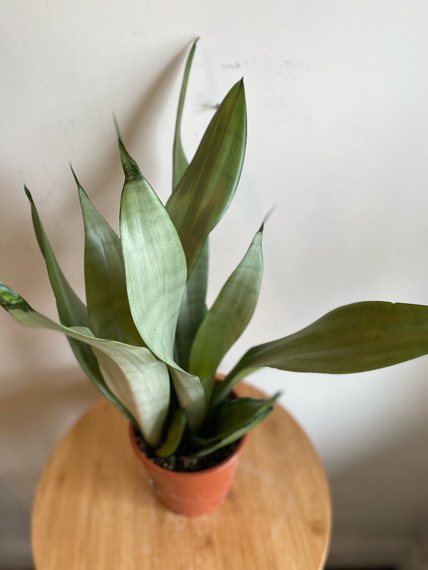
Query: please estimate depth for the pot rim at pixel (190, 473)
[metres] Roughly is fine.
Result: 0.68m
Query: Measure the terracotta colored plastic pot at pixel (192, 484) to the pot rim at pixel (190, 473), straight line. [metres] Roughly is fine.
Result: 0.02m
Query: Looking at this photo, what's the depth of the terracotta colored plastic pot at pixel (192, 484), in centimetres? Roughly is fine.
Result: 69cm
